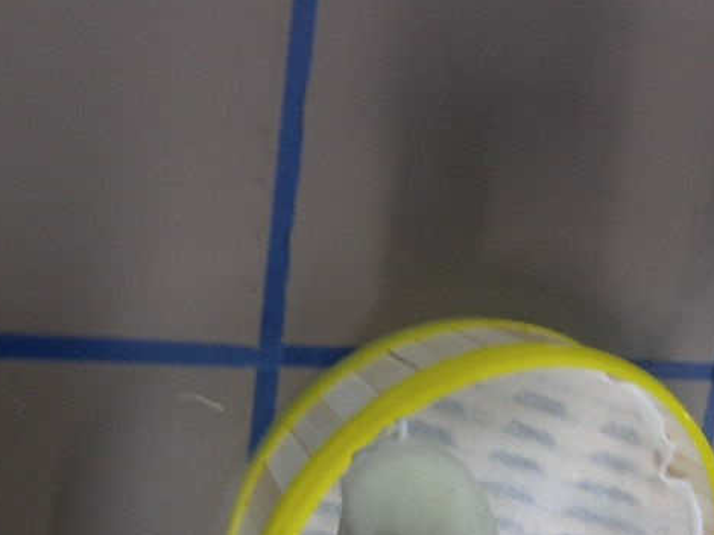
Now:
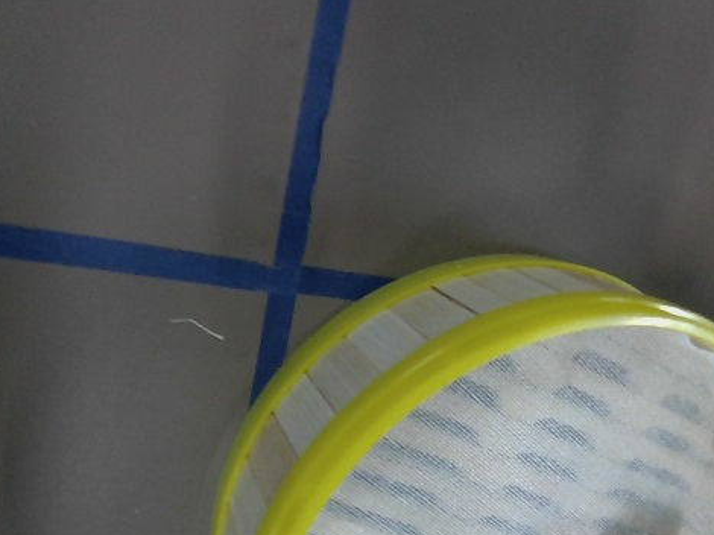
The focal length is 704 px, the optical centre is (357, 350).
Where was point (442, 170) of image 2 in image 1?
hidden
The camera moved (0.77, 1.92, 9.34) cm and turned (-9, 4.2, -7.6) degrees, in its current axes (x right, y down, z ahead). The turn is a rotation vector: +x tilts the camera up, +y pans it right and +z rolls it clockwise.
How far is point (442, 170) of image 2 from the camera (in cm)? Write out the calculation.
In image 1: hidden, so can't triangulate
Depth ≈ 24.8 cm
